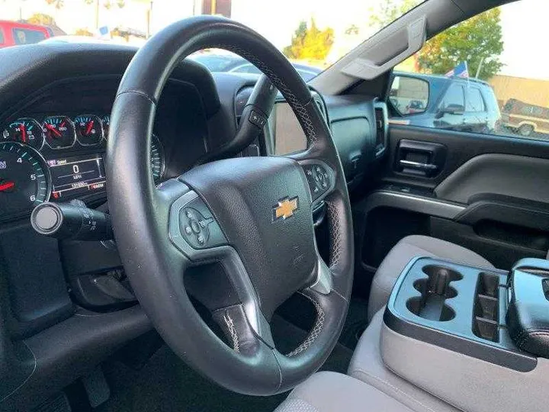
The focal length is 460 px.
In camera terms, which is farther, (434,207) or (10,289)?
(434,207)

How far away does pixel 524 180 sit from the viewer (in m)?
2.05

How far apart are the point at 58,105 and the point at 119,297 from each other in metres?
0.44

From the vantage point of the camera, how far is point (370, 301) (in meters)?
1.55

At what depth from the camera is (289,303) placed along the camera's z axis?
189cm

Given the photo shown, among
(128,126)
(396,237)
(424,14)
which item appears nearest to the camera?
(128,126)

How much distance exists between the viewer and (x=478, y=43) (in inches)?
82.9

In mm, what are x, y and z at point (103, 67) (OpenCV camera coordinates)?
(-323, -261, 867)

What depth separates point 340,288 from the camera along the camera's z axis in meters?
1.03

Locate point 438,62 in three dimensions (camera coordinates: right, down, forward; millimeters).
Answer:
(783, -688, 2201)

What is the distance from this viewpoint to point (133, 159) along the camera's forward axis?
570 millimetres

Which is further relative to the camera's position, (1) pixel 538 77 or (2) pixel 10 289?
(1) pixel 538 77

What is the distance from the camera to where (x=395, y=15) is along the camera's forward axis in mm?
2088

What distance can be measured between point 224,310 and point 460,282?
29.5 inches

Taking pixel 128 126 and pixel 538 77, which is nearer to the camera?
pixel 128 126

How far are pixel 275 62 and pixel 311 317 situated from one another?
1260mm

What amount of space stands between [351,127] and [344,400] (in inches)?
53.2

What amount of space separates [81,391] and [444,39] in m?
2.01

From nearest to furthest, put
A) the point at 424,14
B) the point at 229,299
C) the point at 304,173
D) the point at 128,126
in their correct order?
the point at 128,126 < the point at 229,299 < the point at 304,173 < the point at 424,14

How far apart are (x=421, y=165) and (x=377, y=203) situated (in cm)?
29

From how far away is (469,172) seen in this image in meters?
2.18

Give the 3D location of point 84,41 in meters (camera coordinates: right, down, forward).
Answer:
(-0.37, -0.32, 0.90)

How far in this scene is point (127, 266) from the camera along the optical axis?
1.90 ft
